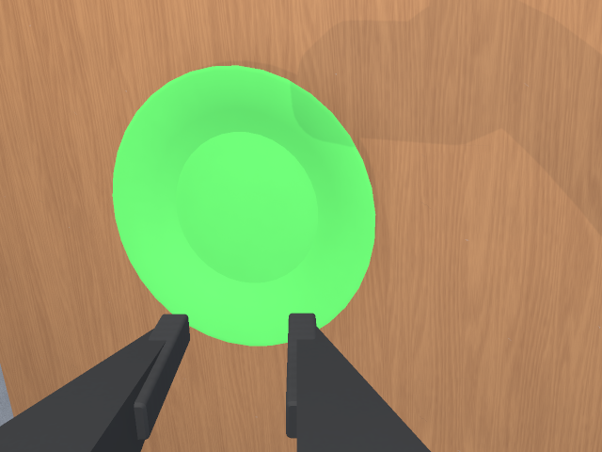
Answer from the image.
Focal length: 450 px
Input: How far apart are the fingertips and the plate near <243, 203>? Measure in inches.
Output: about 9.5in
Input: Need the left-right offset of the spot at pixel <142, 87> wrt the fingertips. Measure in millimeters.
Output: 104mm to the left
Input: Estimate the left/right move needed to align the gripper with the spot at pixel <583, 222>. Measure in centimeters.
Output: 19.0cm to the right
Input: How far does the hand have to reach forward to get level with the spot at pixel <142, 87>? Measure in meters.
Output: about 0.269m
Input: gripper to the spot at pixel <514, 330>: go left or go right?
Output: right
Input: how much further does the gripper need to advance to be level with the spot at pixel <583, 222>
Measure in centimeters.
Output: about 17.0cm
